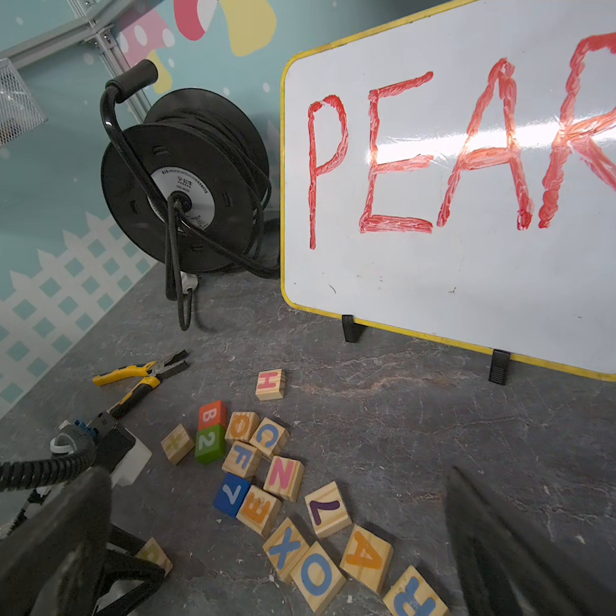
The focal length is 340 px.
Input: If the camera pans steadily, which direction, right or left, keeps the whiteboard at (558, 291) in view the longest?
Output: Right.
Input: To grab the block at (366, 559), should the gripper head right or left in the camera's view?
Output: Right.
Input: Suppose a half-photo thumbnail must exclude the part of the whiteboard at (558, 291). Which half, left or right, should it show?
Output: Left.
